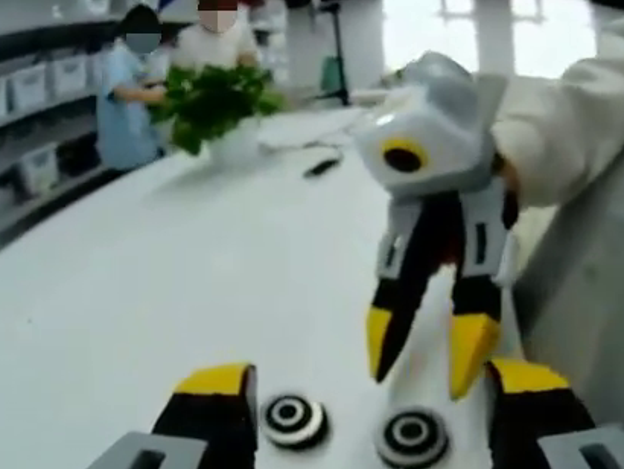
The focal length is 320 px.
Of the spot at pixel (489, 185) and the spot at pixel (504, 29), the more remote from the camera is the spot at pixel (504, 29).
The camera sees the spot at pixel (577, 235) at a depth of 20.4 cm.
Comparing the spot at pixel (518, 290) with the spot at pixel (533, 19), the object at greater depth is the spot at pixel (533, 19).
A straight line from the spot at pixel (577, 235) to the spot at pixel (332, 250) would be 26.9 cm long.
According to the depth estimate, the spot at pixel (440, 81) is 15.2 cm from the camera.
